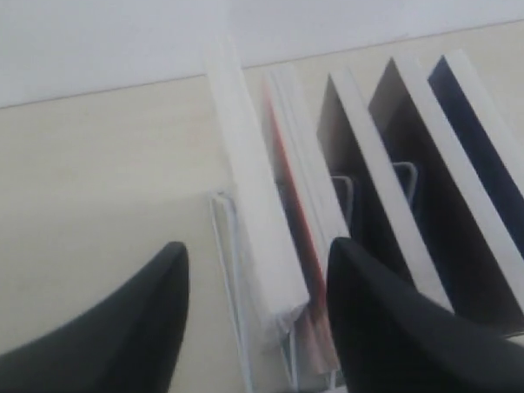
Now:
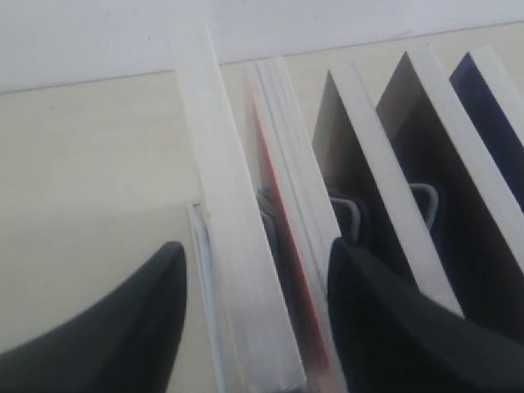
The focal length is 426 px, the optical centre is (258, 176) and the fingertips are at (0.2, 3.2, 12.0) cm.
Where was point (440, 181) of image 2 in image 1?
[420, 160]
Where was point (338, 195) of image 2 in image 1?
[337, 173]
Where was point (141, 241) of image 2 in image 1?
[169, 226]
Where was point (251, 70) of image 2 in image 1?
[268, 76]
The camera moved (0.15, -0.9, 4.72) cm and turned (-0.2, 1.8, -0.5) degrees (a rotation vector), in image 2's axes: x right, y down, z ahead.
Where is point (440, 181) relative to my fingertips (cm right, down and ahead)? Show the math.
Match in image 1: (420, 160)
Lens distortion: small
With the camera's turn undone = (420, 160) rotated by (0.2, -1.8, 0.5) degrees = (405, 160)
Shift in x = 405 - 440 = -35 px
Pixels from centre = 405 - 258 = 147 px
Depth = (focal length · move right - pixels from centre · move ahead) / shift = (426 · 0.15 - 147 · 4.72) / (-35) = (63.9 - 693.84) / (-35) = -629.94 / (-35) = 18.0 cm
Right of the camera = (x - centre x) · depth / focal length = (440 - 258) · 18.0 / 426 = 7.7 cm
Down from the camera = (y - centre y) · depth / focal length = (181 - 176) · 18.0 / 426 = 0.2 cm
Offset = (right, down, depth) - fingertips = (7.7, 0.2, 18.0) - (0.2, 3.2, 12.0) = (7.5, -3.0, 6.0) cm
Between the fingers? no
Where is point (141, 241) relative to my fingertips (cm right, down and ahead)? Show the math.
Match in image 1: (169, 226)
Lens distortion: small
With the camera's turn undone = (169, 226) rotated by (0.2, -1.8, 0.5) degrees = (155, 224)
Shift in y = 224 - 241 = -17 px
Pixels from centre = 224 - 176 = 48 px
Depth = (focal length · move down - pixels from centre · move ahead) / shift = (426 · (-0.9) - 48 · 4.72) / (-17) = (-383.4 - 226.56) / (-17) = -609.96 / (-17) = 35.9 cm
Right of the camera = (x - centre x) · depth / focal length = (141 - 258) · 35.9 / 426 = -9.9 cm
Down from the camera = (y - centre y) · depth / focal length = (241 - 176) · 35.9 / 426 = 5.5 cm
Offset = (right, down, depth) - fingertips = (-9.9, 5.5, 35.9) - (0.2, 3.2, 12.0) = (-10.1, 2.3, 23.9) cm
Between the fingers? no
